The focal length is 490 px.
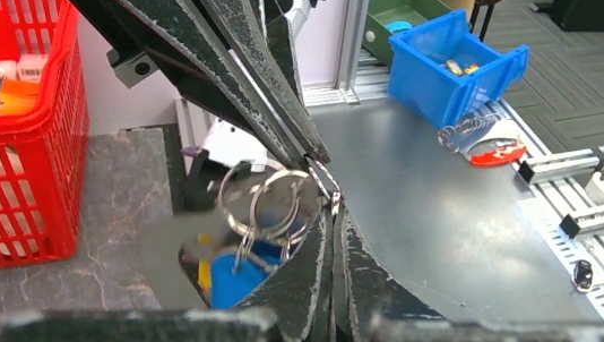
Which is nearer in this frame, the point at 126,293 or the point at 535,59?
the point at 126,293

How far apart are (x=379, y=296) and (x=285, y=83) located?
8.4 cm

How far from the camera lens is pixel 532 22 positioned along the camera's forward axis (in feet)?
9.67

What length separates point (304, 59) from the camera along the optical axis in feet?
2.75

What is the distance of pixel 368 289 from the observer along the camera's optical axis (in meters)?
0.09

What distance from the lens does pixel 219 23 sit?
0.15m

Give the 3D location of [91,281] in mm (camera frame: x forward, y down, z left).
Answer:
(589, 128, 243)

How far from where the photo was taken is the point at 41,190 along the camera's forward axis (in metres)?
0.50

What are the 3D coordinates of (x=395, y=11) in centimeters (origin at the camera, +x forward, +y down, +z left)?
(107.8, -35.7, -21.1)

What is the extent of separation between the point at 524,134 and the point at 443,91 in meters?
0.19

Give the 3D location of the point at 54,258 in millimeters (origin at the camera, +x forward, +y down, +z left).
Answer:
(595, 103, 288)

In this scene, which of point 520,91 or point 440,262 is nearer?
point 440,262

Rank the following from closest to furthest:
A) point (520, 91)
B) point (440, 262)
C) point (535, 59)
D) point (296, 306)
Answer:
point (296, 306) < point (440, 262) < point (520, 91) < point (535, 59)

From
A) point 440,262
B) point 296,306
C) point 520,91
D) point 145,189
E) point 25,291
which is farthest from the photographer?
point 520,91

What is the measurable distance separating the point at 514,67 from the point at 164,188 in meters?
0.62

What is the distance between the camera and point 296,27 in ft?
1.73

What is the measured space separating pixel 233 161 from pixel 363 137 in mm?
332

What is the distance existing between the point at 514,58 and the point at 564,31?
252.1cm

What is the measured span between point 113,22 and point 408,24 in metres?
0.93

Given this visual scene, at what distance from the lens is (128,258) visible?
613mm

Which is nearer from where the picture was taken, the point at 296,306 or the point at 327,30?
the point at 296,306

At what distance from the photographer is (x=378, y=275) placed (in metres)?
0.10

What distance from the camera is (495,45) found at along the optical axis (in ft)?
8.80
